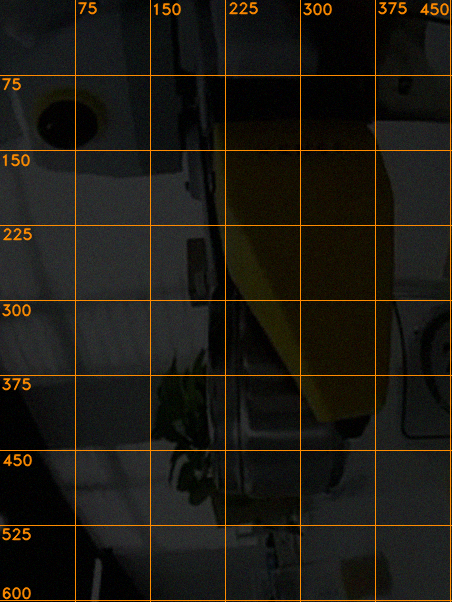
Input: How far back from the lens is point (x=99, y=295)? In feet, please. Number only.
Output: 8.4
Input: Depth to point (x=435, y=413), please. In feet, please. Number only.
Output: 0.2
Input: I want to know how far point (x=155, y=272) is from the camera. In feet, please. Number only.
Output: 8.3
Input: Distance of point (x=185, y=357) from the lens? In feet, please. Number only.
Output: 9.1
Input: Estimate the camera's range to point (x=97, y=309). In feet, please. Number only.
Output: 8.6
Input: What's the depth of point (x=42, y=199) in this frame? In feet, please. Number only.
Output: 7.5
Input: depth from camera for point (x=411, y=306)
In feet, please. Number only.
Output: 0.2
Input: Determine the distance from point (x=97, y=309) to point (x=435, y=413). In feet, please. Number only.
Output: 8.8
